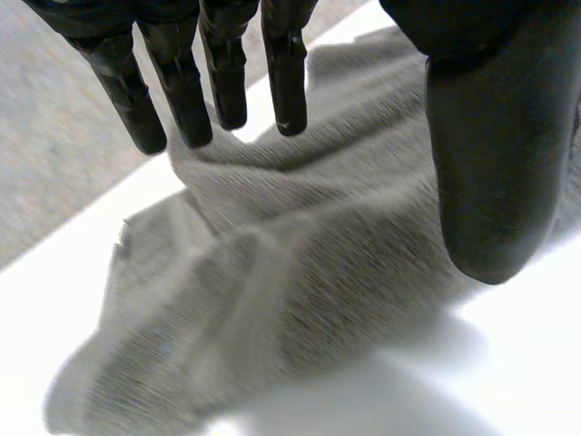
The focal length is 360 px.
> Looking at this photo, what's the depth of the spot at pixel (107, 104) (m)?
0.593 meters
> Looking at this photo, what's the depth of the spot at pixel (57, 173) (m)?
0.575 meters
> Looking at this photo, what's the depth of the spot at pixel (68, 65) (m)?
0.553 meters
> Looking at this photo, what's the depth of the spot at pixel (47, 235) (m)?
0.579 meters
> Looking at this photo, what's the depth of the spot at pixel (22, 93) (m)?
0.528 meters
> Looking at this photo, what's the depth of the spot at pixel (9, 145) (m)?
0.533 meters
